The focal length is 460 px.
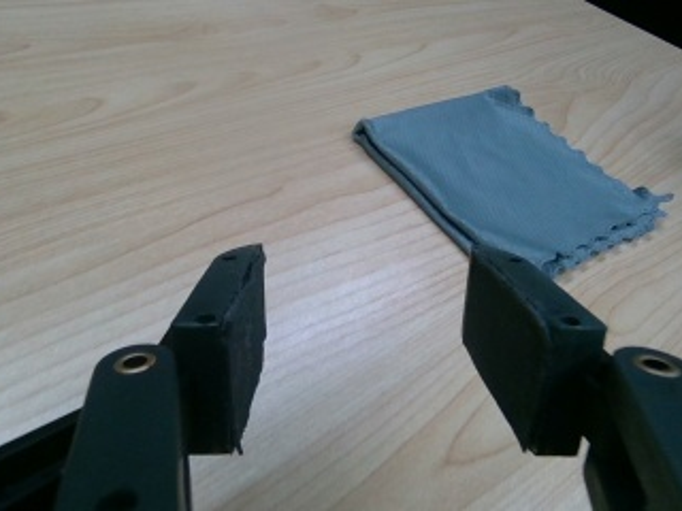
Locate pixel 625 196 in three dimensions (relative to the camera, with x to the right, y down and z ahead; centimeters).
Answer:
(15.5, -3.2, 25.7)

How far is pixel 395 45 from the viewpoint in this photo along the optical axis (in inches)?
13.21

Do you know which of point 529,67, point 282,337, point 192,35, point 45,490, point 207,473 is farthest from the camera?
point 529,67

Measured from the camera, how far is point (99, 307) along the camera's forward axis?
0.15 metres

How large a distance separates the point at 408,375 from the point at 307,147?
0.417ft

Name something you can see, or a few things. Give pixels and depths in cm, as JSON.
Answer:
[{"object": "cloth", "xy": [510, 177], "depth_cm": 25.1}]

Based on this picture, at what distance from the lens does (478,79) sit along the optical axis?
0.32 m

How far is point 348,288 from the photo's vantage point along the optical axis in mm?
180

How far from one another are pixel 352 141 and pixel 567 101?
181mm

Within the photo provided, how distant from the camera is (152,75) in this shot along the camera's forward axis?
0.25 meters

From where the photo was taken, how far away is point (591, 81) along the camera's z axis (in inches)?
14.20

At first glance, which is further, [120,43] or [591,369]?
[120,43]

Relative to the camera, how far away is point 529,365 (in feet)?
0.25

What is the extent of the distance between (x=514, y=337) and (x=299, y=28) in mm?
303

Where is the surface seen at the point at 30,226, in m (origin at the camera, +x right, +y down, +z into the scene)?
(-0.116, -0.011, 0.167)

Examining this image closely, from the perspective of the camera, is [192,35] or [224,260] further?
[192,35]

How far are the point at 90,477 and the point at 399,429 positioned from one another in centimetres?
11.3

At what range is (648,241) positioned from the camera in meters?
0.24
